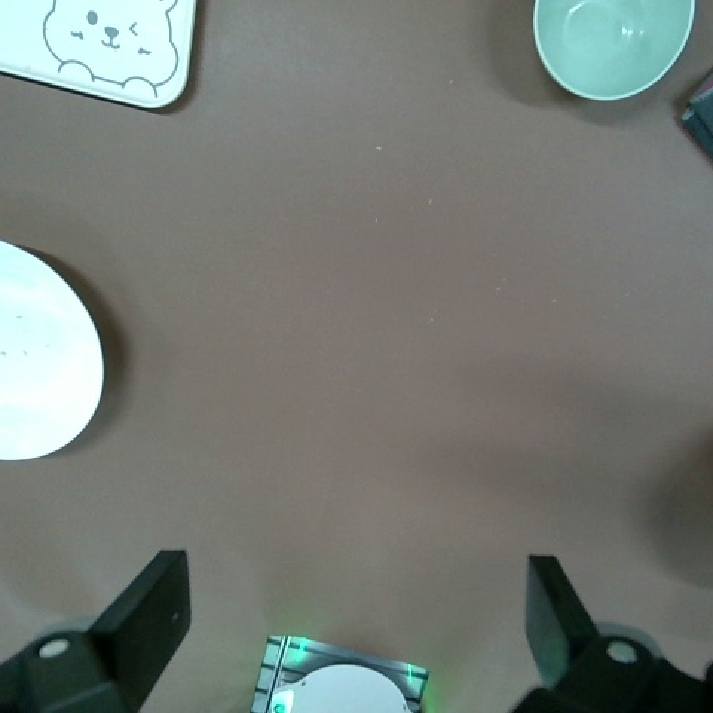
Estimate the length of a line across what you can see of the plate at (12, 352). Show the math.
True span ≈ 21.4 cm
Edge pixels: (12, 245), (12, 459)
Span in the image = 459 - 245 = 214 px
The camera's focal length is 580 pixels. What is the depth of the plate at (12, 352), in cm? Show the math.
Depth = focal length · true span / span in the image = 580 · 21.4 / 214 = 58.0 cm
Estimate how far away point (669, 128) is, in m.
0.504
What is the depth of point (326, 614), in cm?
66.7
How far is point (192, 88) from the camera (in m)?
0.504
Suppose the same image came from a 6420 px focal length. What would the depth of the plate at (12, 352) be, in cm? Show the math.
Depth = focal length · true span / span in the image = 6420 · 21.4 / 214 = 642.0 cm
